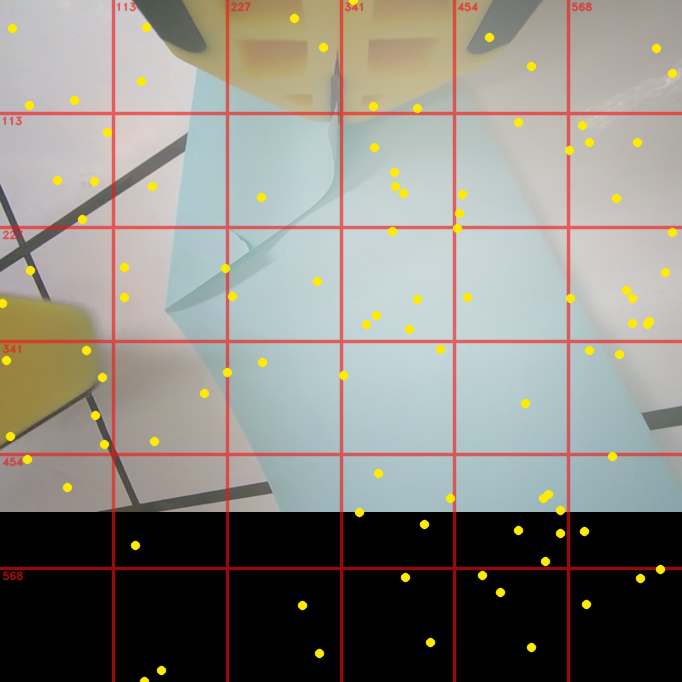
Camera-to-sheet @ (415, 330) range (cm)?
The camera is separated from the sheet @ (415, 330) by 10.0 centimeters.

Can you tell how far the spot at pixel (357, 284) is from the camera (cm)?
The depth of the spot at pixel (357, 284) is 10.4 centimeters.

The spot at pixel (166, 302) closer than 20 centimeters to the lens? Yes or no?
Yes

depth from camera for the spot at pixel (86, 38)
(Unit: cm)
In this image, the depth of the spot at pixel (86, 38) is roughly 12.2 centimeters.

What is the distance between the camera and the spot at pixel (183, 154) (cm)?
The spot at pixel (183, 154) is at a depth of 11.6 centimeters.

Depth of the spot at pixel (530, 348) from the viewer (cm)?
The camera depth at the spot at pixel (530, 348) is 9.1 centimeters.

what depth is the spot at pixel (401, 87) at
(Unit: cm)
The distance between the lens and the spot at pixel (401, 87) is 7.5 centimeters.

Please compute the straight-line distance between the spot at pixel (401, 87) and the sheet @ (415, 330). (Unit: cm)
As the crow flies, the spot at pixel (401, 87) to the sheet @ (415, 330) is 5.4 centimeters.

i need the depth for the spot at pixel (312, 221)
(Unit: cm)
Looking through the camera, the spot at pixel (312, 221) is about 10.5 centimeters away.

